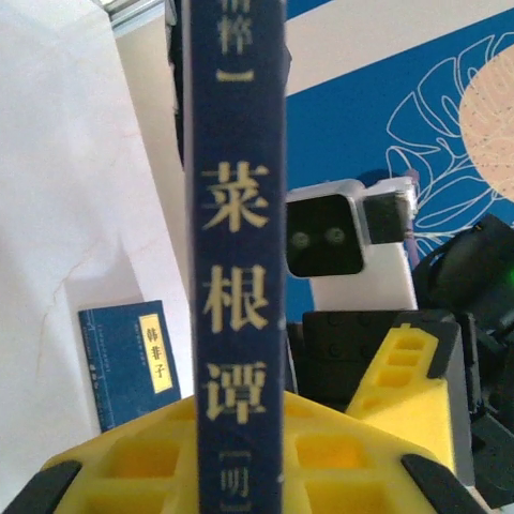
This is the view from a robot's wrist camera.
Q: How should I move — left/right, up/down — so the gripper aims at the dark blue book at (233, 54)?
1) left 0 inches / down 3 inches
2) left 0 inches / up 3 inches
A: 2)
